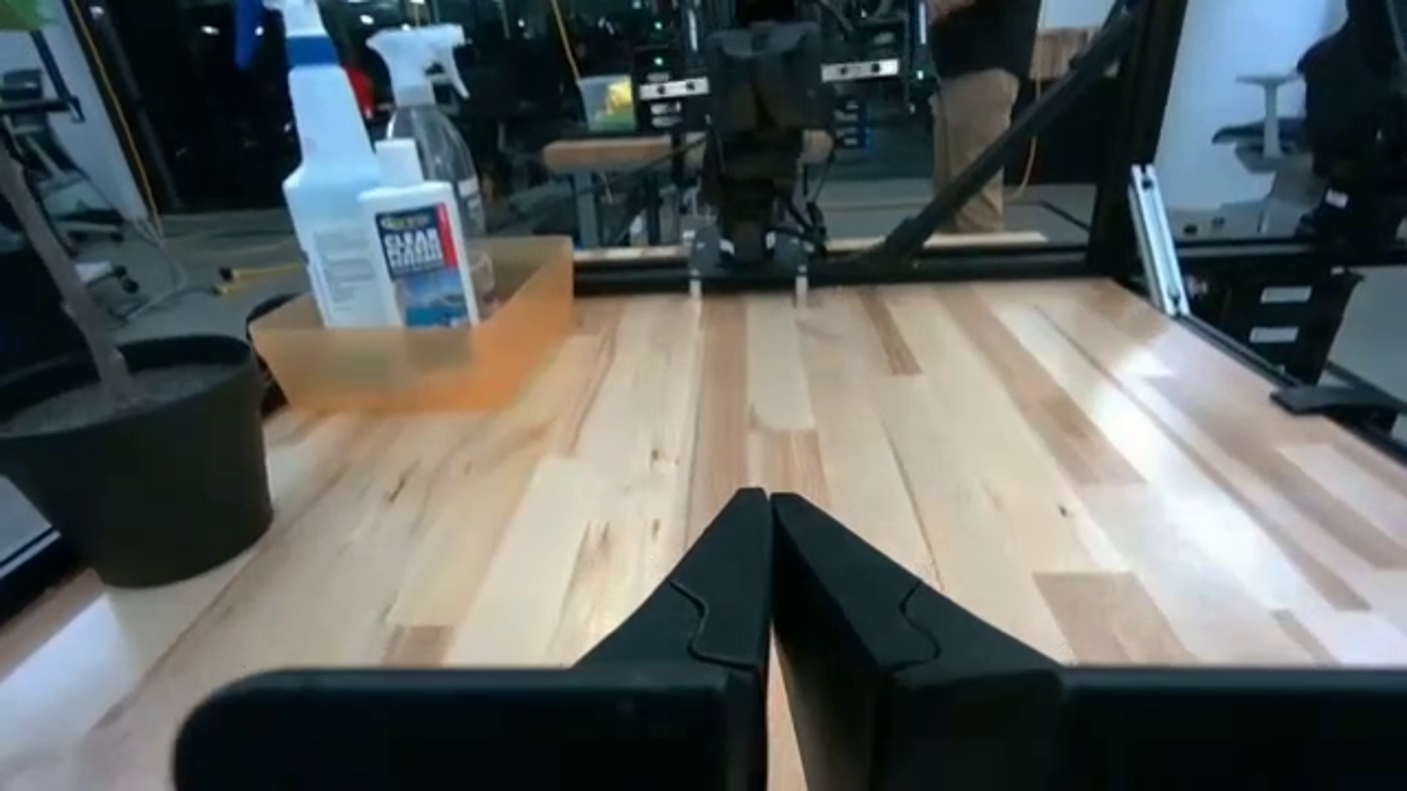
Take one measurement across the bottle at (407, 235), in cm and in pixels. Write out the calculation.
Physical size ≈ 6.3 cm
Endpoints: (371, 243), (462, 225)
Apparent size = √((462 - 371)² + (243 - 225)²) = 93 px
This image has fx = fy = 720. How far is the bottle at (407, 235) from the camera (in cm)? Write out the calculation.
Distance = focal length · physical size / apparent size = 720 · 6.3 / 93 = 48.8 cm
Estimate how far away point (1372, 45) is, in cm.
64.5
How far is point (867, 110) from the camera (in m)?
0.475
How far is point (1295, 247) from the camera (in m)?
0.701
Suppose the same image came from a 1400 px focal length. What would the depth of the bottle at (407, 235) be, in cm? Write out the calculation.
Distance = focal length · physical size / apparent size = 1400 · 6.3 / 93 = 94.8 cm
